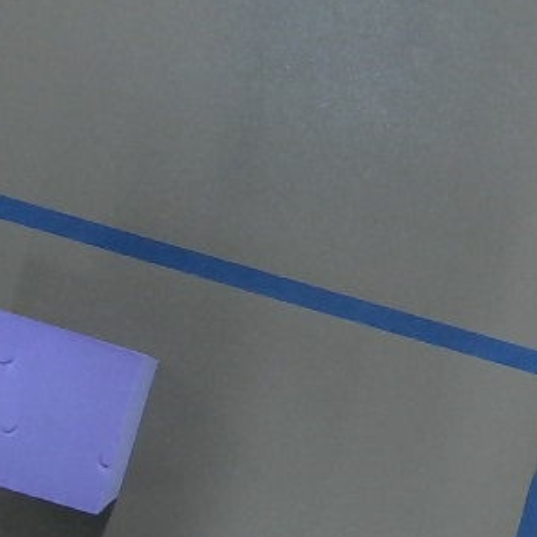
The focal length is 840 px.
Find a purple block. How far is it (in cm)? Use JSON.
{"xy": [50, 399], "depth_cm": 30.5}
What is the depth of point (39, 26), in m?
0.372
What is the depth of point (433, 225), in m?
0.372
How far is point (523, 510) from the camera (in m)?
0.367
